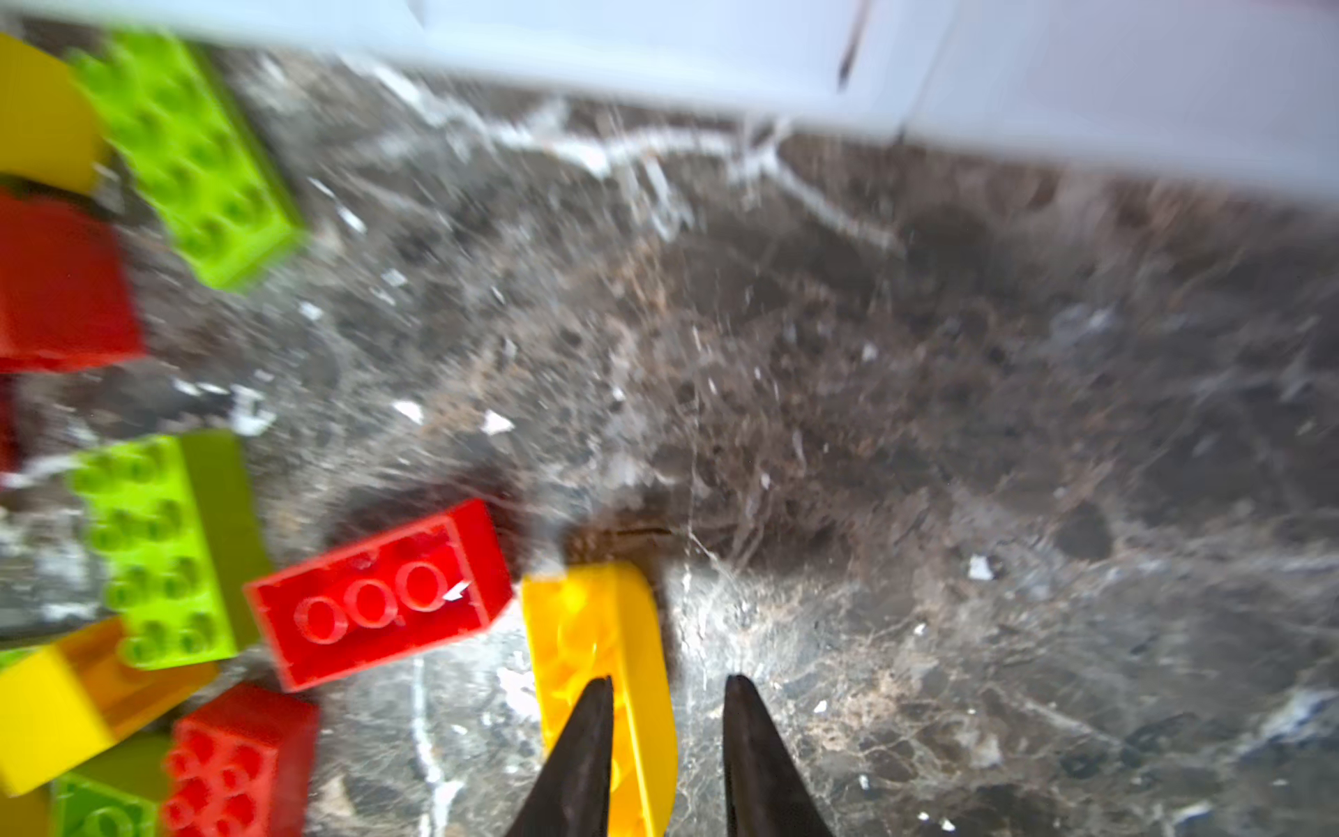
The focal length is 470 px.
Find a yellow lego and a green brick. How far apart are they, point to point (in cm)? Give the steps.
Yellow lego: pixel (593, 623), depth ≈ 12.2 cm
Green brick: pixel (178, 132), depth ≈ 13.0 cm
Gap in the image plane ≈ 17.0 cm
Depth gap = 13.0 - 12.2 = 0.8 cm
Distance = sqrt(gap in the image plane^2 + depth gap^2) = sqrt(17.0^2 + 0.8^2) = 17.0 cm
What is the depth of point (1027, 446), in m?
0.132
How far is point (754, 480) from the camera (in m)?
0.139
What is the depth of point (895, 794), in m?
0.148
